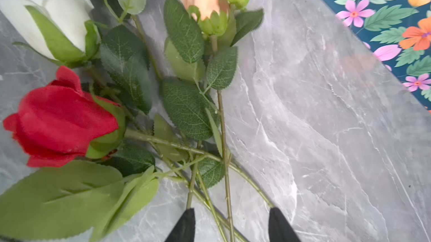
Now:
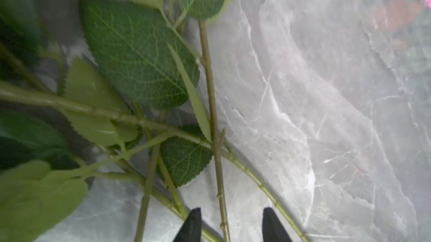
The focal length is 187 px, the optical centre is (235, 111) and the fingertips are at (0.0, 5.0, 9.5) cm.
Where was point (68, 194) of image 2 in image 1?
[150, 188]
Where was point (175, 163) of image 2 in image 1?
[206, 173]
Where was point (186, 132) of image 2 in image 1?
[213, 155]
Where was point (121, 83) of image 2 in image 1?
[180, 125]
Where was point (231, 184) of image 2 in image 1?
[238, 189]
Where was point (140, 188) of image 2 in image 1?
[186, 188]
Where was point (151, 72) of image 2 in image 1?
[195, 119]
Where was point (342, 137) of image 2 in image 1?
[316, 159]
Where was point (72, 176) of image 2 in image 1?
[154, 177]
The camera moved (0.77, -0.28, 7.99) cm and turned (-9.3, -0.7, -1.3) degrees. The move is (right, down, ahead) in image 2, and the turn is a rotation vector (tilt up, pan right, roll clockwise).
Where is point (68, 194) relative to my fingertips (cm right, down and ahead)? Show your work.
Same point in image 1: (150, 188)
Lens distortion: small
Without the rotation = (150, 188) rotated by (9.3, 0.7, 1.3) degrees = (156, 152)
Disparity in x = 156 − 68 = 88 px
Pixels from centre = 156 − 235 = -79 px
Depth = (focal length × move right − pixels from centre × move ahead) / disparity = (187 × 0.77 − (-79) × 7.99) / 88 = (143.99 − (-631.21)) / 88 = 775.2 / 88 = 8.8 cm
Right of the camera ≈ -7.9 cm
Down from the camera ≈ 3.7 cm
From the fingertips = (right, down, depth) − fingertips = (-7.9, 3.7, 8.8) − (0.0, 5.0, 9.5) = (-7.9, -1.3, -0.7) cm
Between the fingers? no
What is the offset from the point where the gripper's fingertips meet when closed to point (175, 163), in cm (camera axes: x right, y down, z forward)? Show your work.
Same point in image 1: (206, 173)
Lens distortion: small
Without the rotation = (206, 173) rotated by (9.3, 0.7, 1.3) degrees = (208, 140)
Disparity in x = 208 − 175 = 33 px
Pixels from centre = 208 − 235 = -27 px
Depth = (focal length × move right − pixels from centre × move ahead) / disparity = (187 × 0.77 − (-27) × 7.99) / 33 = (143.99 − (-215.73)) / 33 = 359.72 / 33 = 10.9 cm
Right of the camera ≈ -3.5 cm
Down from the camera ≈ 2.8 cm
From the fingertips = (right, down, depth) − fingertips = (-3.5, 2.8, 10.9) − (0.0, 5.0, 9.5) = (-3.5, -2.2, 1.4) cm
Between the fingers? no
